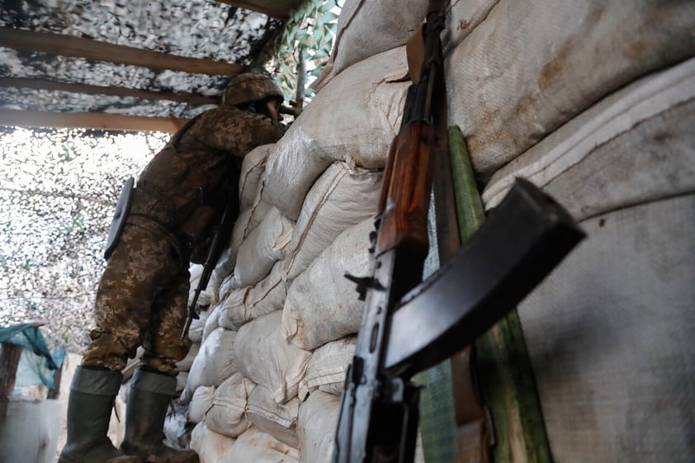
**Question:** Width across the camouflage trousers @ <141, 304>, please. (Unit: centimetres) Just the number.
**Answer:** 38

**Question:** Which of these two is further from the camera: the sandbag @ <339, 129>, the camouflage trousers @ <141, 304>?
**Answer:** camouflage trousers

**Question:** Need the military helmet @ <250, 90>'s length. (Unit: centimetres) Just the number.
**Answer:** 26

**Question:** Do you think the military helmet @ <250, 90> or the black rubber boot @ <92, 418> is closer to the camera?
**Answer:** black rubber boot

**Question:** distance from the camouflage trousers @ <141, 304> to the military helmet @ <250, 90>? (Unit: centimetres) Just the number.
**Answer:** 116

